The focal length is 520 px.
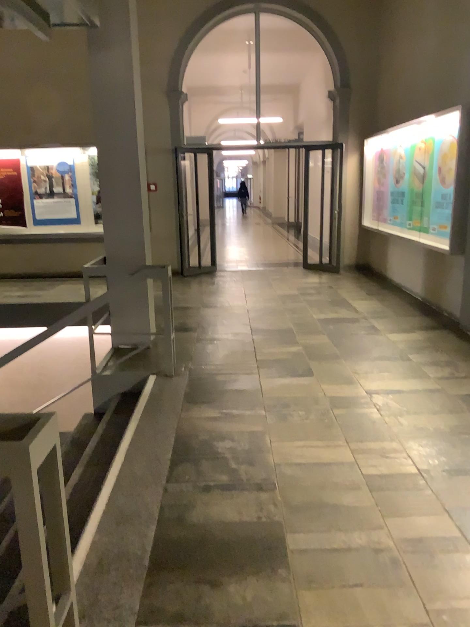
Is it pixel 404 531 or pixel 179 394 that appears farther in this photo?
pixel 179 394

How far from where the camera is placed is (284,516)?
2395 millimetres

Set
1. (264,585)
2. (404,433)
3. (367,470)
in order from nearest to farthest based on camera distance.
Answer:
(264,585) → (367,470) → (404,433)

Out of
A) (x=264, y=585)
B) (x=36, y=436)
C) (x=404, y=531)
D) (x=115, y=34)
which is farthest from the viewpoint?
(x=115, y=34)

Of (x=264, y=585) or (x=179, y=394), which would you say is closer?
(x=264, y=585)

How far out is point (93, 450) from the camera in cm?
330

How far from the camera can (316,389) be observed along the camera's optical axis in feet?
12.6

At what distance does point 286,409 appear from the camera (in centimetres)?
353

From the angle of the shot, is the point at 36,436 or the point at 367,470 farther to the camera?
the point at 367,470

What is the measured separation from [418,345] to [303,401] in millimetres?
1667

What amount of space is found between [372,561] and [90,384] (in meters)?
2.89

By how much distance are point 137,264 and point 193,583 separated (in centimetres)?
321

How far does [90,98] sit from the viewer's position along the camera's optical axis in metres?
4.57

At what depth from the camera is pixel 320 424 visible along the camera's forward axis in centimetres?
330

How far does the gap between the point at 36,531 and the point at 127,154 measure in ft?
12.5

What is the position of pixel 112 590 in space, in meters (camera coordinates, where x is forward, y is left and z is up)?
(1.97, 0.46, -1.08)

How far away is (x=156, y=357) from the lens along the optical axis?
460 centimetres

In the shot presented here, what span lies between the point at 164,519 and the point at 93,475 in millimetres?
822

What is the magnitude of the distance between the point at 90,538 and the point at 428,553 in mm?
1432

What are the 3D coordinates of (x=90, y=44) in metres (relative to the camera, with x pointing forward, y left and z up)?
(4.46, 1.23, 2.25)

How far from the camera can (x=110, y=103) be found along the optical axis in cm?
452

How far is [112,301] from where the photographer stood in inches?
175

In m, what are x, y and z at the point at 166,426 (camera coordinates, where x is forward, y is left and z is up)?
(3.31, 0.43, -0.76)
